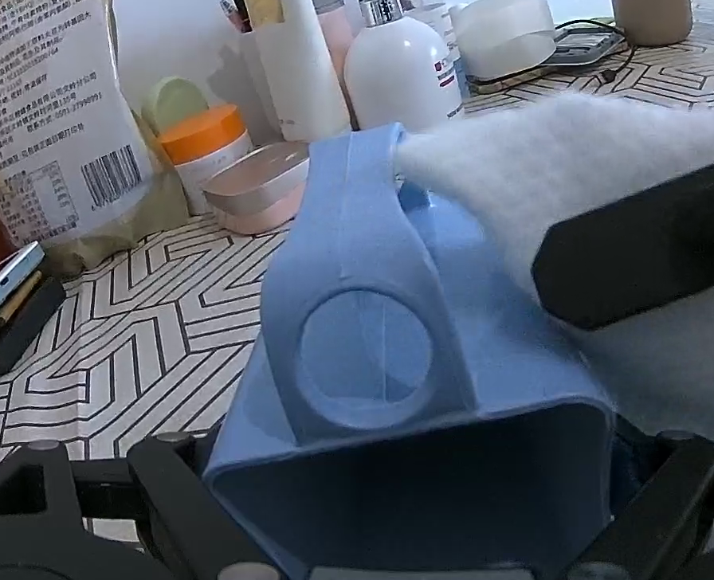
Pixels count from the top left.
In camera coordinates, point x=202, y=516 has a depth of 0.080 metres.
Comparing point x=313, y=441 and point x=686, y=498, the smaller distance from the camera belongs to point x=686, y=498.
From the camera's viewpoint, the farther of point x=33, y=48 and point x=111, y=550 is point x=33, y=48.
From the viewpoint of this photo, point x=340, y=433 is 0.096 metres away.
Point x=148, y=476 is at a depth of 0.093 metres.
The estimated distance from point x=33, y=48 to point x=686, y=498 is 0.450 metres.
